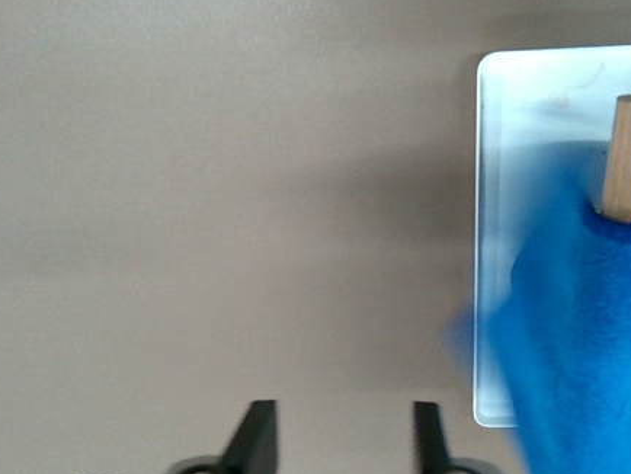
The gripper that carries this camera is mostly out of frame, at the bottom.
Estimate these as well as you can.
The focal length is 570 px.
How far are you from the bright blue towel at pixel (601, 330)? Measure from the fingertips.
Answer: My estimate: 101 mm.
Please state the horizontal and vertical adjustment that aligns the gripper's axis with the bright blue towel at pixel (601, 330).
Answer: Move 90 mm right and 28 mm up.
